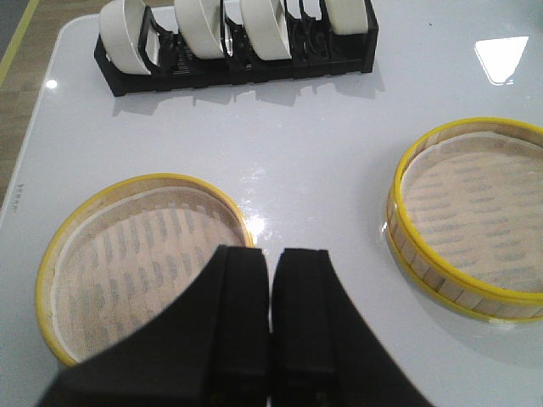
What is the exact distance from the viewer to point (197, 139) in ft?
1.95

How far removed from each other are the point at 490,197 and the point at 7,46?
2.30 metres

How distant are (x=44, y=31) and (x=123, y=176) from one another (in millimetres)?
1968

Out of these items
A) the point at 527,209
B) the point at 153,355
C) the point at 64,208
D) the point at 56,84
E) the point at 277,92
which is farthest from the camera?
the point at 56,84

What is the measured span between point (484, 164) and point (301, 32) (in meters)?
0.35

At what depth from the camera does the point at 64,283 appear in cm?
44.9

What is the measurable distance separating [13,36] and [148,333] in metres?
2.49

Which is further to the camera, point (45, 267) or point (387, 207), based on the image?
point (387, 207)

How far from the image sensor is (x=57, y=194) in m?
0.56

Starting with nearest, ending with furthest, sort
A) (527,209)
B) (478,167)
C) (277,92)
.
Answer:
(527,209)
(478,167)
(277,92)

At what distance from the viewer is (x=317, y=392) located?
73 mm

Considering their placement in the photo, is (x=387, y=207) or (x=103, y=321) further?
(x=387, y=207)

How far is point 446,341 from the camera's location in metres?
0.42

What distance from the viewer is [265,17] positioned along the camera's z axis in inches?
22.41

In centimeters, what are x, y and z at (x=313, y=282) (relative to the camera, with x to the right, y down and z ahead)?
(1.0, 2.3, 9.9)

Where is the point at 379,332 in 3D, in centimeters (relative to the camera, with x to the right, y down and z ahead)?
(11.0, 15.1, 42.7)

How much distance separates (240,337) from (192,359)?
0.01m

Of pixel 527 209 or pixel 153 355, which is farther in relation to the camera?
pixel 527 209

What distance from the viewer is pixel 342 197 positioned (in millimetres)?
522

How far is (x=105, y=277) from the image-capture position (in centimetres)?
45.6

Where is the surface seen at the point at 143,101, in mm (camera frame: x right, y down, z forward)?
(-199, -129, 646)

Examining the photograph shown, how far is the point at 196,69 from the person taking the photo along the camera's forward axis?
0.64m

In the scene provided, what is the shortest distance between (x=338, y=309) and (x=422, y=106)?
56.2 cm
